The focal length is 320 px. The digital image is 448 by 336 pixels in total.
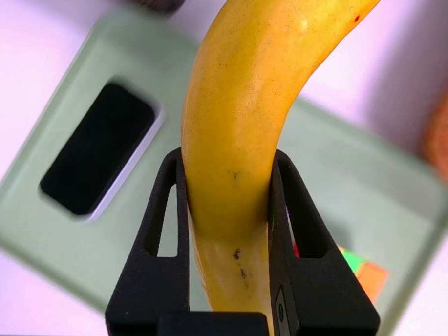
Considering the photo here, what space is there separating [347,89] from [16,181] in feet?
1.128

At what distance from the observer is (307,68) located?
99 mm

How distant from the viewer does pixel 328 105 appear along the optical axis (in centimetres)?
32.5

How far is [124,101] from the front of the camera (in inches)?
11.04

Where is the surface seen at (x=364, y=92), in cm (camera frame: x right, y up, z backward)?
(13.9, 7.5, -33.0)

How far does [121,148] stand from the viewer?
0.910 ft

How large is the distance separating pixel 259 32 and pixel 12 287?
333mm

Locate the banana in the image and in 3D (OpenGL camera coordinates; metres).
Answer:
[241, 116], at (0.005, 0.015, -0.095)

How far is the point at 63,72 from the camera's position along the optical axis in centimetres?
31.3

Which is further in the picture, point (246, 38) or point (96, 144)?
point (96, 144)

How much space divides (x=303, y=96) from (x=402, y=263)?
182mm

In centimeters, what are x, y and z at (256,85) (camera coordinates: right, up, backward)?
(0.9, 2.4, -9.3)

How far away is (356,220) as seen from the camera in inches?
12.29

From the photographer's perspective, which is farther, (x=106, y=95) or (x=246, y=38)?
(x=106, y=95)

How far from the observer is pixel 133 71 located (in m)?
0.315

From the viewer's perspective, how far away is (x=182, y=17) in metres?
0.329

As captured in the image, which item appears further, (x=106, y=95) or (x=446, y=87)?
(x=446, y=87)

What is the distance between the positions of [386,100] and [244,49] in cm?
28.7
